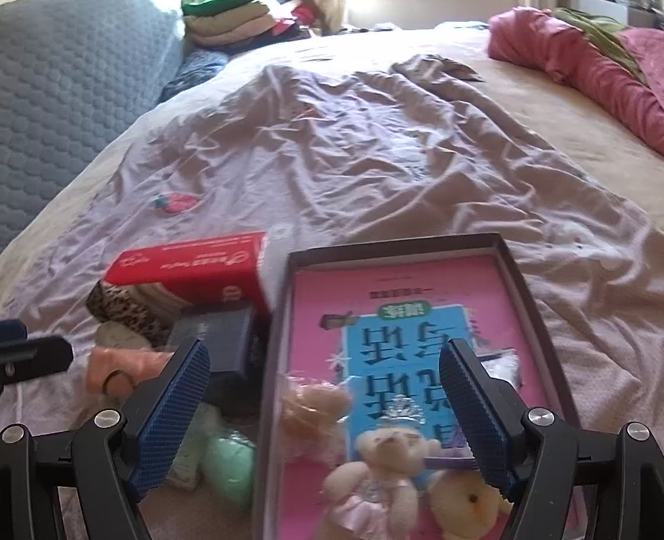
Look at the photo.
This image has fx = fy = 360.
Question: Give me the direct distance from the surface at (578, 103) to the surface at (431, 185). Reply in plain English.
Answer: 0.600 meters or so.

Question: Give the 3D distance separating the surface at (17, 293) and the surface at (205, 16). Reply in plain English.
Answer: Roughly 1.712 meters in a straight line.

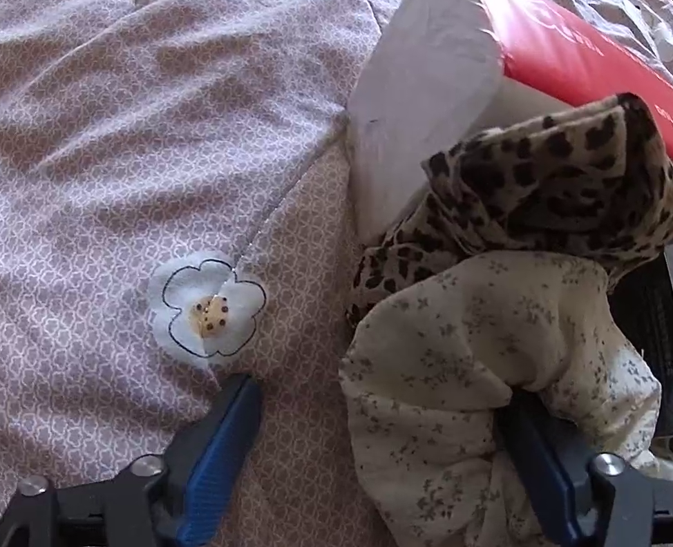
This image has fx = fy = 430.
Question: Give me the direct distance from the surface at (391, 273) to the surface at (650, 184). Reply in plain English.
Answer: 0.067 meters or so.

Question: Give the 3D distance separating the surface at (168, 206) and the surface at (428, 77). Reply in plain English.
Answer: Roughly 0.084 meters in a straight line.

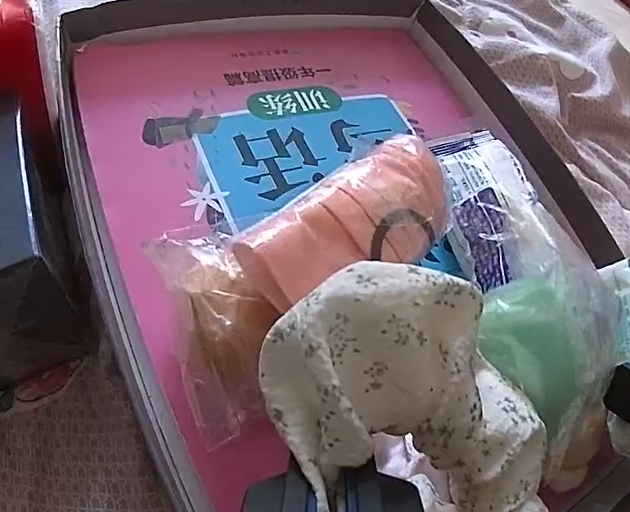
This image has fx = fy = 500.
Question: Give me the direct distance from the surface at (196, 176) to the surface at (13, 141). Reply in plain English.
Answer: 0.087 meters or so.

Question: Give the 3D distance separating the surface at (206, 399) and the surface at (552, 277). Reply in plain English.
Answer: Roughly 0.112 meters in a straight line.

